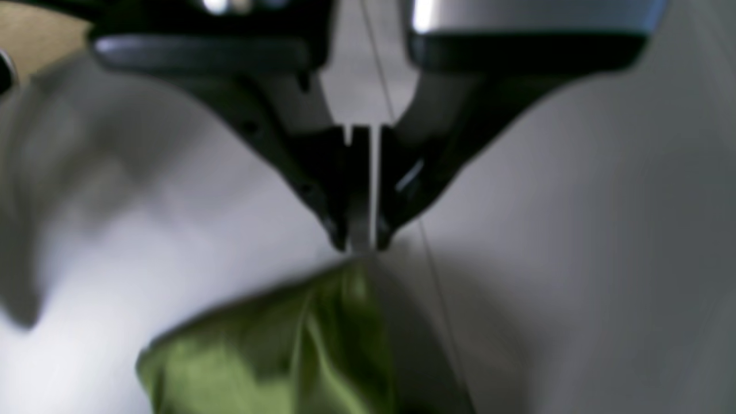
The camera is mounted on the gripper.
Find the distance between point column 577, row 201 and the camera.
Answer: 8.6 in
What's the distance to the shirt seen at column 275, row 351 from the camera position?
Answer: 8.5 in
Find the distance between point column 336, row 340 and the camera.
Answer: 8.3 in
